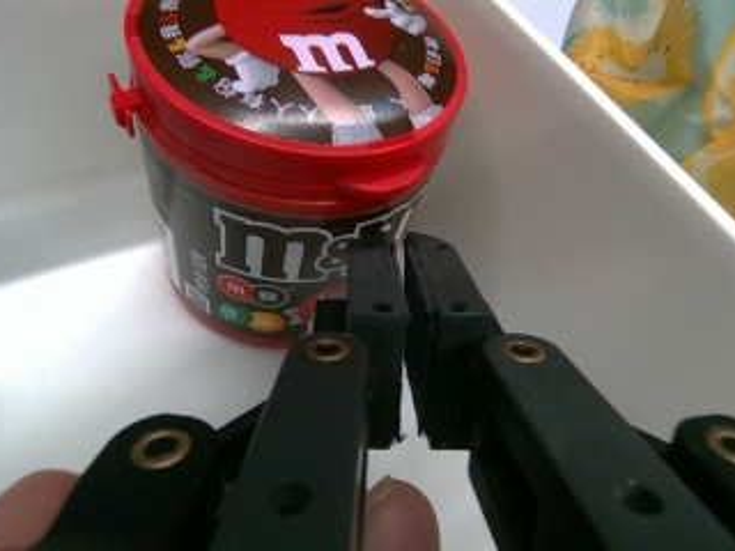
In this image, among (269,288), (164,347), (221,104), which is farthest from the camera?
(164,347)

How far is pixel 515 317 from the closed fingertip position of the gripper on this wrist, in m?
0.034

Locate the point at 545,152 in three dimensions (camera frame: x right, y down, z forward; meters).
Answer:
(0.038, -0.026, 0.107)

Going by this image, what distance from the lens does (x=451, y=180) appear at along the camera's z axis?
133 mm

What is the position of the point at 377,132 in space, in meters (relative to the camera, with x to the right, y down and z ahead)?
(0.002, -0.024, 0.084)

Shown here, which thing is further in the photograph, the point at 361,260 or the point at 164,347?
the point at 164,347

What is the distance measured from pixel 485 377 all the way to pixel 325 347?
0.023 m

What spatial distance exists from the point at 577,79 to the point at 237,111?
0.214 feet

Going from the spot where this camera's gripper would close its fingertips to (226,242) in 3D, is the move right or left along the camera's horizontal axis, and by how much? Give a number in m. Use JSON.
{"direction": "left", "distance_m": 0.037}

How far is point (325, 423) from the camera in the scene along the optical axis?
0.189 feet

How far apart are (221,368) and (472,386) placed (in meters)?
0.078

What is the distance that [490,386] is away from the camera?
69 millimetres

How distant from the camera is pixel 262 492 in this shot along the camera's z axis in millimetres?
49

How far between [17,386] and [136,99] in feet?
0.256

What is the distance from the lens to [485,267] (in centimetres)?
13.2

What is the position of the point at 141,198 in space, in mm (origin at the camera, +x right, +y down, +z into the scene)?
(-69, -24, 151)

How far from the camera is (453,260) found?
0.306ft

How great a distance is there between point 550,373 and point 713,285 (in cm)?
4.2

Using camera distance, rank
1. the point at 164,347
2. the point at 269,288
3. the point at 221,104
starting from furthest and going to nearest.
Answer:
the point at 164,347, the point at 269,288, the point at 221,104

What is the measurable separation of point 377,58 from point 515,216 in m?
0.050

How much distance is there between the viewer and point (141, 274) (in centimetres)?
14.1

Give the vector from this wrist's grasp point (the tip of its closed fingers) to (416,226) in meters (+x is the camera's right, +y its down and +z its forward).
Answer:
(0.006, -0.017, 0.037)

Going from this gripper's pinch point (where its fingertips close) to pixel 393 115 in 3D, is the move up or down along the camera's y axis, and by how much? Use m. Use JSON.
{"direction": "up", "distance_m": 0.030}

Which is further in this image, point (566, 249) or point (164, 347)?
point (164, 347)

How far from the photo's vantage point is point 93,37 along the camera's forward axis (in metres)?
0.114

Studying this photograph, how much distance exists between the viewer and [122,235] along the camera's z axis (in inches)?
5.71

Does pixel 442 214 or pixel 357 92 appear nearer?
pixel 357 92
